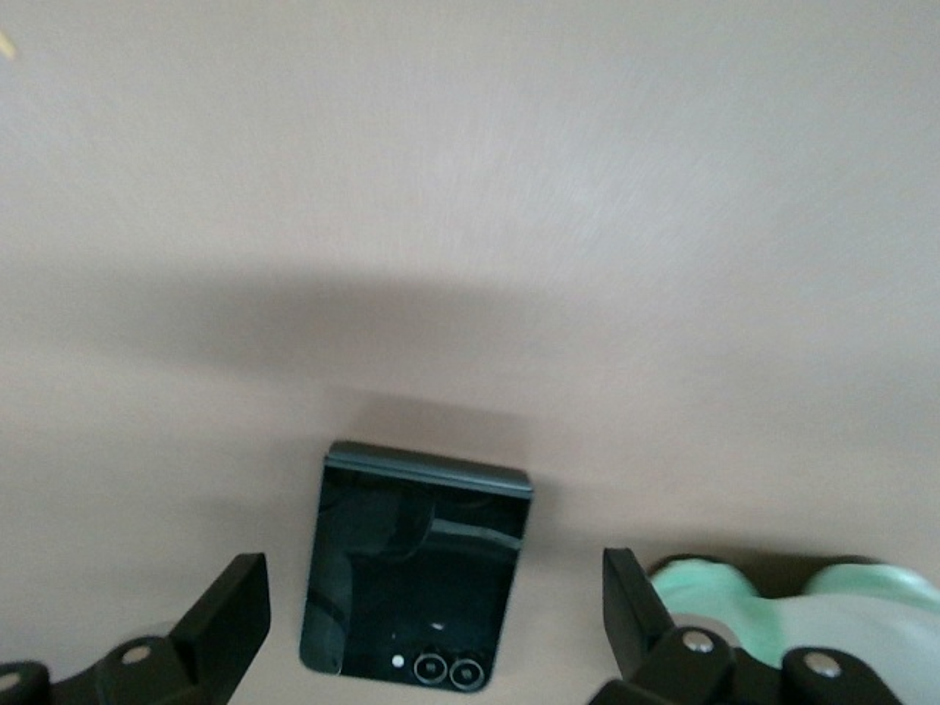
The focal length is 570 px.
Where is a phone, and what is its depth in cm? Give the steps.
Pixel: (414, 579)
Opposite edges: (312, 553), (511, 585)
Apparent size = sqrt((511 - 312)^2 + (585 - 553)^2) = 202 px
True size ≈ 6.8 cm
Depth = focal length * true size / apparent size = 570 * 6.8 / 202 = 19.2 cm
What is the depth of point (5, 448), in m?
0.195
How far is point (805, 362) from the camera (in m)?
0.198
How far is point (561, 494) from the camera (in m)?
0.204
